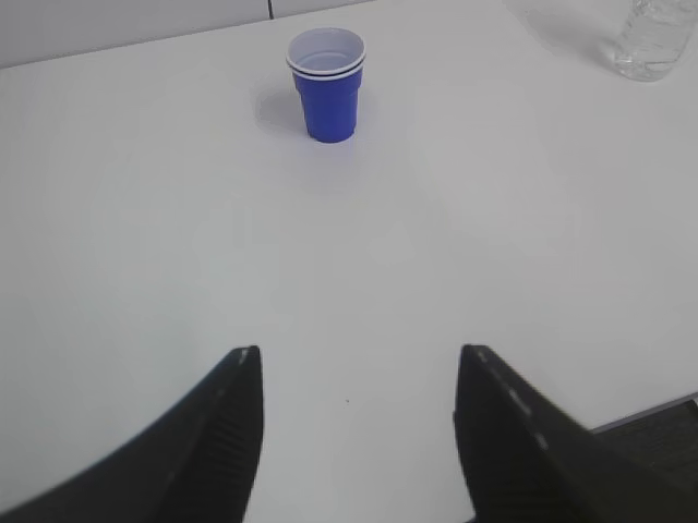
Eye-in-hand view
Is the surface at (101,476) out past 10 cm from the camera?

no

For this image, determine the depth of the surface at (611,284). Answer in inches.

about 16.2 in

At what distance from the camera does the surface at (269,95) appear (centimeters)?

about 57.9 cm

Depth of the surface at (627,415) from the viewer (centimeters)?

about 34.7 cm

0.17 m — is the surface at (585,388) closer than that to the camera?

no

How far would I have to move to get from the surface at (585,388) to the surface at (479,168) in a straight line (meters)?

about 0.218 m

